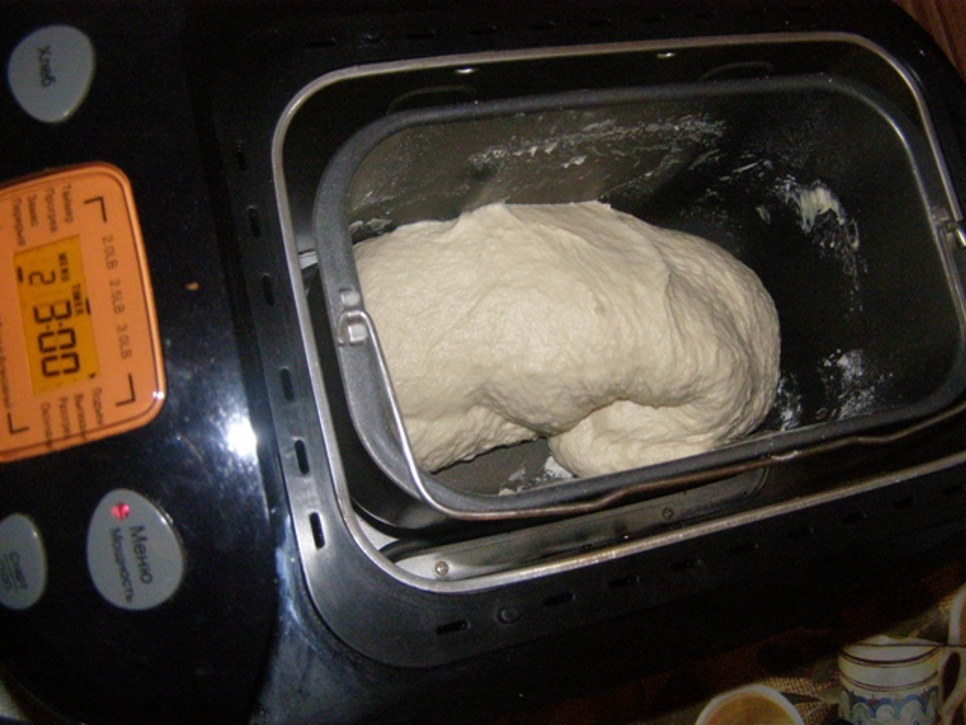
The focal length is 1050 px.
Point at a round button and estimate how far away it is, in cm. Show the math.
Pixel: (133, 552)
Edges: (115, 490), (150, 607)
Size in pixels = √((150 - 115)² + (607 - 490)²) = 122 px
Actual size ≈ 3.6 cm
Distance from the camera = focal length × actual size / size in pixels = 1050 × 3.6 / 122 = 31.0 cm
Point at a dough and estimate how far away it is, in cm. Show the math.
Pixel: (569, 336)
Edges: (367, 308), (778, 363)
Size in pixels = √((778 - 367)² + (363 - 308)²) = 415 px
Actual size ≈ 15.4 cm
Distance from the camera = focal length × actual size / size in pixels = 1050 × 15.4 / 415 = 39.0 cm
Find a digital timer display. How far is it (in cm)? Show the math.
Pixel: (56, 314)
Edges: (49, 243), (62, 385)
Size in pixels = √((62 - 49)² + (385 - 243)²) = 143 px
Actual size ≈ 4.3 cm
Distance from the camera = focal length × actual size / size in pixels = 1050 × 4.3 / 143 = 31.6 cm
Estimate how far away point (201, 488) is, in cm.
31.2
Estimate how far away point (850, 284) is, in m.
0.428
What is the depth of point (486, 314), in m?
0.385
